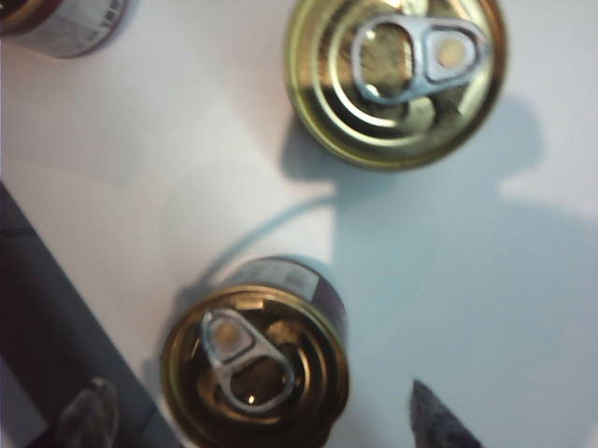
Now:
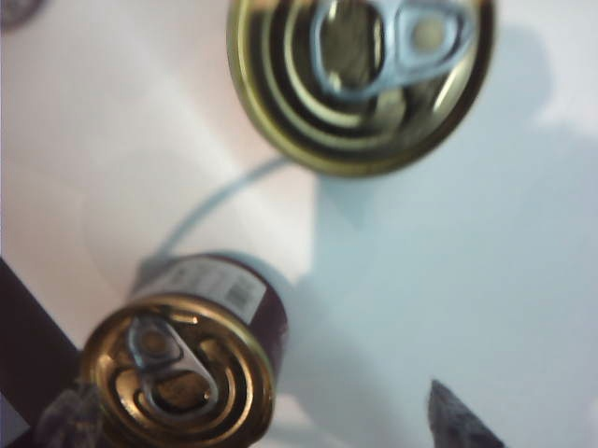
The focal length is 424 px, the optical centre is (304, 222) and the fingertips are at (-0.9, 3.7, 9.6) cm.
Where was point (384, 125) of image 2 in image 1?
[416, 127]
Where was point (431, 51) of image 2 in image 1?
[455, 65]
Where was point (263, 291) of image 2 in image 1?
[316, 279]
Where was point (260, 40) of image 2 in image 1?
[308, 56]
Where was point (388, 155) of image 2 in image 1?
[420, 152]
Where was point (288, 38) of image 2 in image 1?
[332, 55]
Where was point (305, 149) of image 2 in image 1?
[345, 148]
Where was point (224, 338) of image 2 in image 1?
[290, 318]
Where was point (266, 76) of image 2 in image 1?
[313, 85]
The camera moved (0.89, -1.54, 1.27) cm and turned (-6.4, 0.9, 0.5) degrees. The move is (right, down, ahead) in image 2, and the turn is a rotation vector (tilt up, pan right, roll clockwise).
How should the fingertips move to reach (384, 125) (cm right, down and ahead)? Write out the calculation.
Match in image 1: (416, 127)
Lens distortion: small
Without the rotation = (416, 127) rotated by (6.4, -0.9, -0.5) degrees = (411, 75)
Disparity in y = 75 - 125 = -50 px
Pixels from centre = 75 - 222 = -147 px
Depth = (focal length · move down - pixels from centre · move ahead) / disparity = (424 · (-1.54) - (-147) · 1.27) / (-50) = (-652.96 - (-186.69)) / (-50) = -466.27 / (-50) = 9.3 cm
Right of the camera = (x - centre x) · depth / focal length = (384 - 304) · 9.3 / 424 = 1.8 cm
Down from the camera = (y - centre y) · depth / focal length = (125 - 222) · 9.3 / 424 = -2.1 cm
From the fingertips = (right, down, depth) - fingertips = (1.8, -2.1, 9.3) - (-0.9, 3.7, 9.6) = (2.7, -5.8, -0.3) cm
Between the fingers? no
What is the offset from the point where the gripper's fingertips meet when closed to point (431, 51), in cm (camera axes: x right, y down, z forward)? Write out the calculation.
Match in image 1: (455, 65)
Lens distortion: small
Without the rotation = (455, 65) rotated by (6.4, -0.9, -0.5) degrees = (453, 8)
Disparity in y = 8 - 51 = -43 px
Pixels from centre = 8 - 222 = -214 px
Depth = (focal length · move down - pixels from centre · move ahead) / disparity = (424 · (-1.54) - (-214) · 1.27) / (-43) = (-652.96 - (-271.78)) / (-43) = -381.18 / (-43) = 8.9 cm
Right of the camera = (x - centre x) · depth / focal length = (431 - 304) · 8.9 / 424 = 2.7 cm
Down from the camera = (y - centre y) · depth / focal length = (51 - 222) · 8.9 / 424 = -3.6 cm
From the fingertips = (right, down, depth) - fingertips = (2.7, -3.6, 8.9) - (-0.9, 3.7, 9.6) = (3.6, -7.3, -0.7) cm
Between the fingers? no
